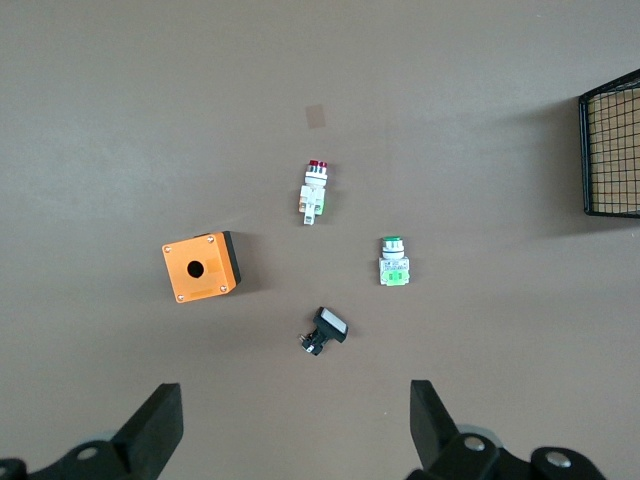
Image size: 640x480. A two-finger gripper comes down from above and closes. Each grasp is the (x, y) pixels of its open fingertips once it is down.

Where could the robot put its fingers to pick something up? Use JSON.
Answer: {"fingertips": [[295, 190], [332, 195]]}

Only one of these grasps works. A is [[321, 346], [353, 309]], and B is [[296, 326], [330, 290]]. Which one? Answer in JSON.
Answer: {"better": "A", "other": "slips"}

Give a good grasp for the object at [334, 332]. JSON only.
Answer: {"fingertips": [[320, 334], [341, 311]]}

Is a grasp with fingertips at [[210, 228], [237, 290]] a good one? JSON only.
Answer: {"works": true}

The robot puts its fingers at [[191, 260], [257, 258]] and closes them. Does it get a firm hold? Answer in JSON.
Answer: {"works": false, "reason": "finger_hits_object"}

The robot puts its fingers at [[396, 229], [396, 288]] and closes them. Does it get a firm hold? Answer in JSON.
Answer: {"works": true}

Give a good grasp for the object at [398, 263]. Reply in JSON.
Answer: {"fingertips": [[372, 259], [413, 259]]}

